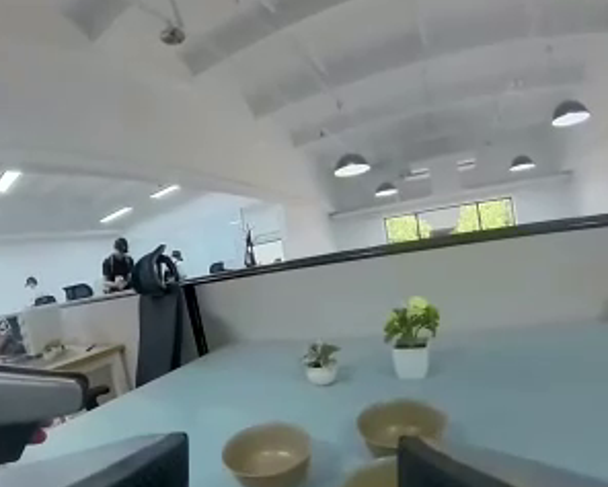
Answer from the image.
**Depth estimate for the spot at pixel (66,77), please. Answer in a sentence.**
Relative to the camera, the spot at pixel (66,77) sits at a depth of 243.2 cm.

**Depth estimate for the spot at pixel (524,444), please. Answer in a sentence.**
Relative to the camera, the spot at pixel (524,444) sits at a depth of 28.7 cm.

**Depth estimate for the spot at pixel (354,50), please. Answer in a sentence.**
Relative to the camera, the spot at pixel (354,50) sits at a depth of 402.3 cm.

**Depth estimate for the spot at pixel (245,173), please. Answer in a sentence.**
Relative to the camera, the spot at pixel (245,173) sits at a depth of 489.8 cm.

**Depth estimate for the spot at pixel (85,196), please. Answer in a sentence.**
Relative to the camera, the spot at pixel (85,196) sits at a depth of 464.7 cm.

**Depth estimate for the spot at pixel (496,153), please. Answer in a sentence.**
Relative to the camera, the spot at pixel (496,153) sits at a depth of 540.8 cm.

